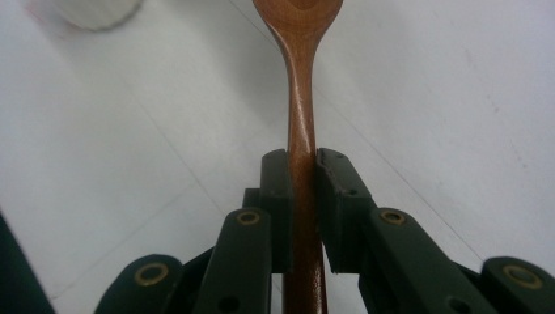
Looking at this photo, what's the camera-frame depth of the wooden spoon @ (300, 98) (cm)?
~10.2 cm
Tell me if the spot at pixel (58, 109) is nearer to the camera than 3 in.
No
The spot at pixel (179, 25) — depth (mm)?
~196 mm
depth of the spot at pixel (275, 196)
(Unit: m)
~0.075 m
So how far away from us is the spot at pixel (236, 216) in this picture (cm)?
~7.1 cm
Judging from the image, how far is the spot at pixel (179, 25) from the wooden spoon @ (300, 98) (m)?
~0.140 m
